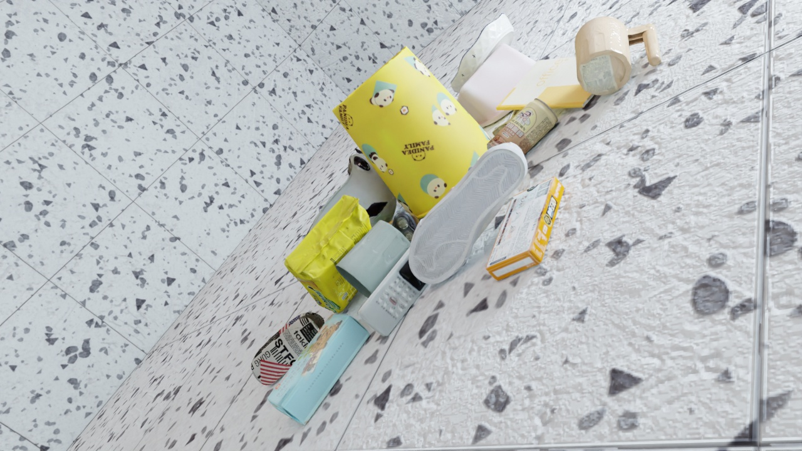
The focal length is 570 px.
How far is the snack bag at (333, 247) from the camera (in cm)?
100.8
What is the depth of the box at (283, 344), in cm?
108.0
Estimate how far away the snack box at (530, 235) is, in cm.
75.7
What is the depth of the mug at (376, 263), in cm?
91.3
